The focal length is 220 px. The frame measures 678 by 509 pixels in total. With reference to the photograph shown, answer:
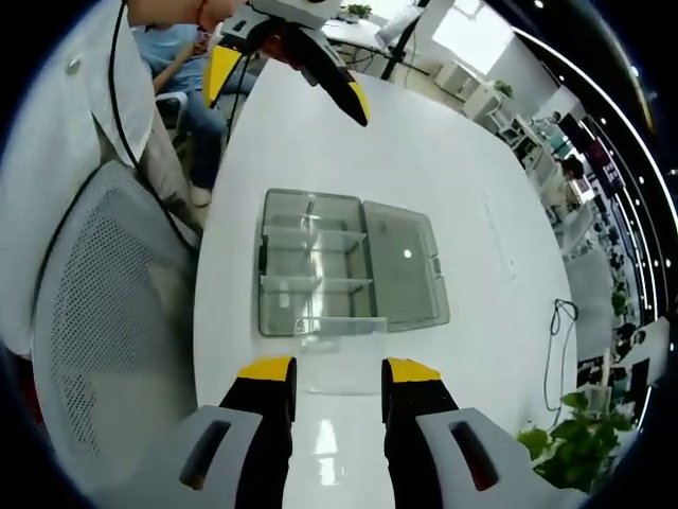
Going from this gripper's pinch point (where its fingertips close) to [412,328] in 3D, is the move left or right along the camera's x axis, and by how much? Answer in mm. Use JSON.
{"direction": "right", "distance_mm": 81}

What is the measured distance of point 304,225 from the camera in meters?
0.29

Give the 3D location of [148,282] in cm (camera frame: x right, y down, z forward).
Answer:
(-18.8, 2.3, 16.1)

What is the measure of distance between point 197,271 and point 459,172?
1.902ft

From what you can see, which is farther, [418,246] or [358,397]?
[418,246]

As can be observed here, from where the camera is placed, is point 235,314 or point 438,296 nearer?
point 235,314

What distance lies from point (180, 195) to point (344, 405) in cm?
38.6

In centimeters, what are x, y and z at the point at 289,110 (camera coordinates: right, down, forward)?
(-10.2, -30.5, 37.9)

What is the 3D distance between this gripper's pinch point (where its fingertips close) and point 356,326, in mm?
93

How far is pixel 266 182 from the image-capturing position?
29.7 cm

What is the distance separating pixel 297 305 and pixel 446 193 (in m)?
0.37

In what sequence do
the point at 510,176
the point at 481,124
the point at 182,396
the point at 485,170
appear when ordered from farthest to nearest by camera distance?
the point at 481,124 → the point at 510,176 → the point at 485,170 → the point at 182,396

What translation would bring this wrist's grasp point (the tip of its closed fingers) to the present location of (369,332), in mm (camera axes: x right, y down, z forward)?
(26, 12, 94)

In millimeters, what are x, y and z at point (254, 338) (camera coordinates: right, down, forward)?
(-92, 86, 220)

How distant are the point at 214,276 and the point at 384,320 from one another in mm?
197

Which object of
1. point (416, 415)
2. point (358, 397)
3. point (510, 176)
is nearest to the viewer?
point (416, 415)

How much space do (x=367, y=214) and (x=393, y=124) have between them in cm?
33.9

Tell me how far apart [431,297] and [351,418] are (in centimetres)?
18.6

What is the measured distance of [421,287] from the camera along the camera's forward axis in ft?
0.93

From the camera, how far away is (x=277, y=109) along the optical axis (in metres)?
0.37

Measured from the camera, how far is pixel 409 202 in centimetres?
36.7

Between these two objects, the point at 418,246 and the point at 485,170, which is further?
the point at 485,170

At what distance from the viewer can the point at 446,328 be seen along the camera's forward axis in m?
0.30

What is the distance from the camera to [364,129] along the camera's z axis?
1.370 feet

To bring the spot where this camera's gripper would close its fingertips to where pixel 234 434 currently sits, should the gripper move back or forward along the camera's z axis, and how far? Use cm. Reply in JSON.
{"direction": "back", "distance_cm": 8.0}

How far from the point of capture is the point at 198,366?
0.19 m

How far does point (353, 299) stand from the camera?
0.27 meters
